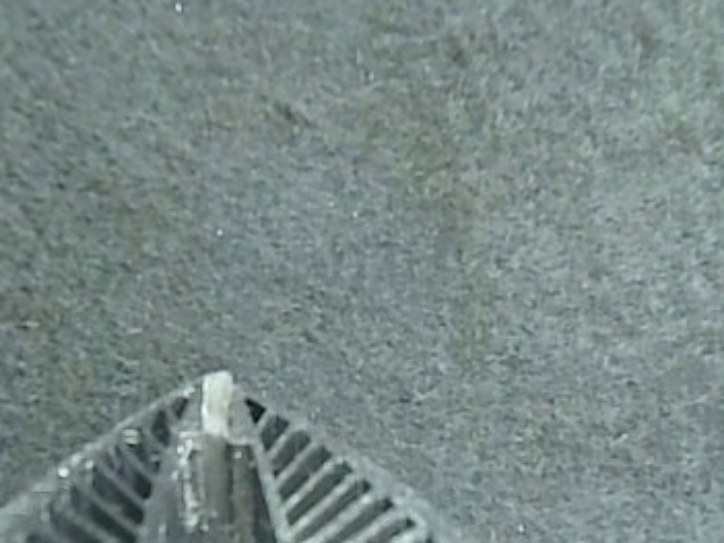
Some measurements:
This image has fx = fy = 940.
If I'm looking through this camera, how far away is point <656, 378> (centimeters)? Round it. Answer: 17 cm.
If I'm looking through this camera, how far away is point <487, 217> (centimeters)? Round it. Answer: 16 cm.
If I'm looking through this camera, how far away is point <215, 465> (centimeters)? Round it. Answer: 12 cm.
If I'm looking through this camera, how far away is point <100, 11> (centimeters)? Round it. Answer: 15 cm.
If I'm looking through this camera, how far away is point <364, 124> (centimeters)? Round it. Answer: 16 cm.
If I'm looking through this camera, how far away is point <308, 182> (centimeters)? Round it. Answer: 16 cm.
